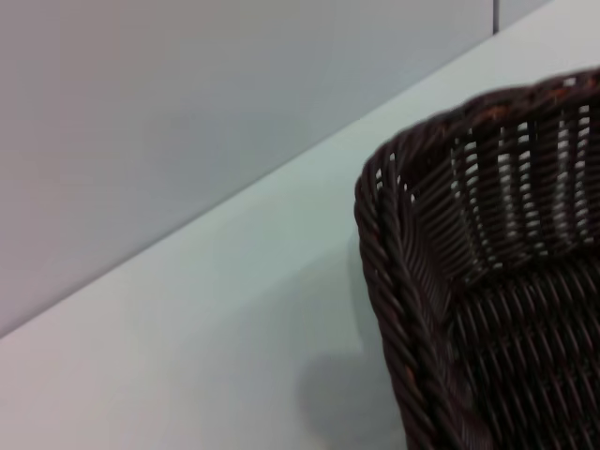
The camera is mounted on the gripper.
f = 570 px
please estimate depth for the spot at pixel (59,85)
about 292 millimeters

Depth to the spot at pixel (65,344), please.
about 403 millimeters

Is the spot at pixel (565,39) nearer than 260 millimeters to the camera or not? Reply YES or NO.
NO

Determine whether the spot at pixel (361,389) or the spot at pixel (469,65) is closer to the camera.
the spot at pixel (361,389)

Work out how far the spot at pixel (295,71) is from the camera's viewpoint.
about 379 millimeters

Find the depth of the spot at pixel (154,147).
about 359 millimeters

